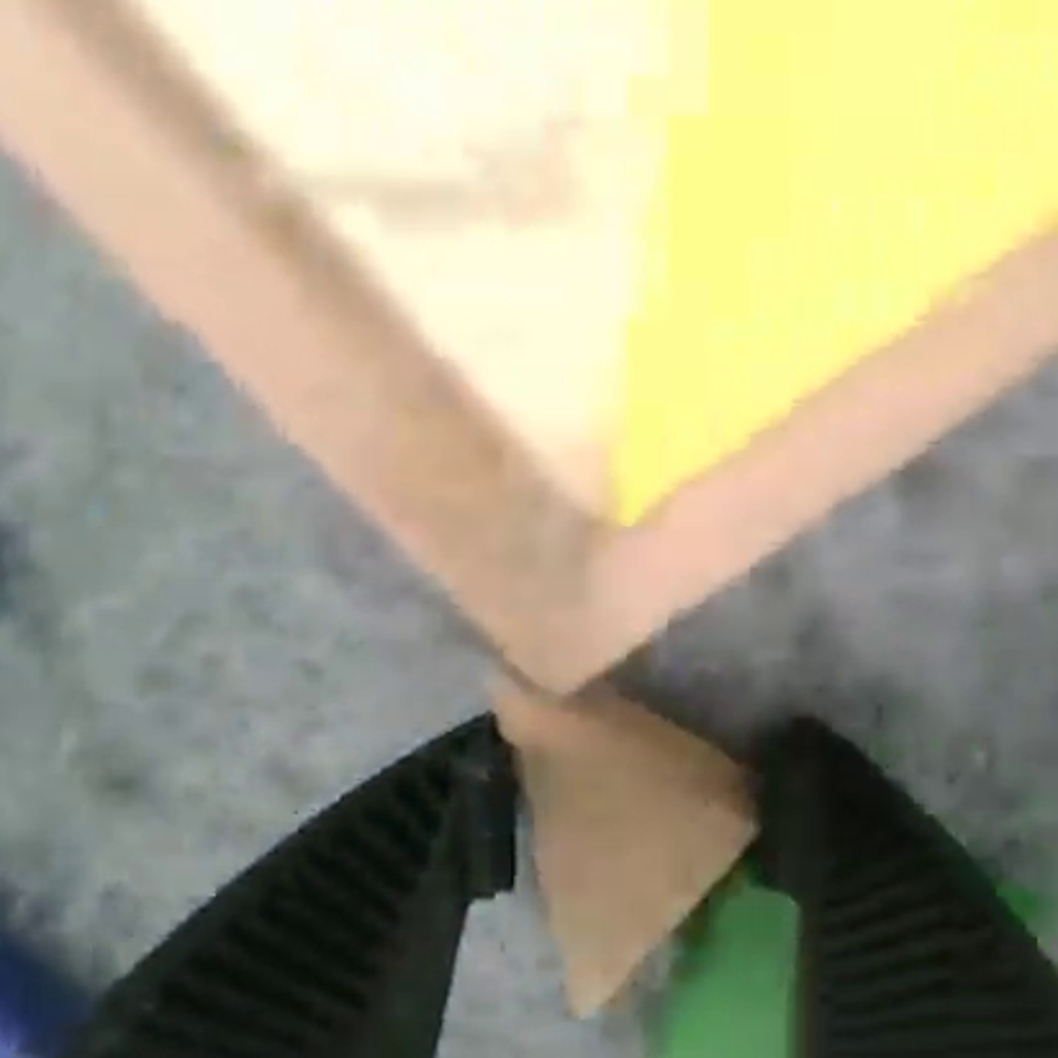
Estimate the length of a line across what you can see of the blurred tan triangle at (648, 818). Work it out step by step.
Physical span: about 2.4 cm
Edges: (530, 848), (750, 794)
Span in pixels = sqrt((750 - 530)^2 + (848 - 794)^2) = 227 px
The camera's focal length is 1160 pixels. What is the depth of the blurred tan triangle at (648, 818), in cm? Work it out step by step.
Distance from the camera = focal length * physical span / span in pixels = 1160 * 2.4 / 227 = 12.3 cm
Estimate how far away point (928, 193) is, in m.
0.095
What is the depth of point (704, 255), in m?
0.099
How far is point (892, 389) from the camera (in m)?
0.101
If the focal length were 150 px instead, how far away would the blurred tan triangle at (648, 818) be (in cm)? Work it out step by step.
Distance from the camera = focal length * physical span / span in pixels = 150 * 2.4 / 227 = 1.6 cm
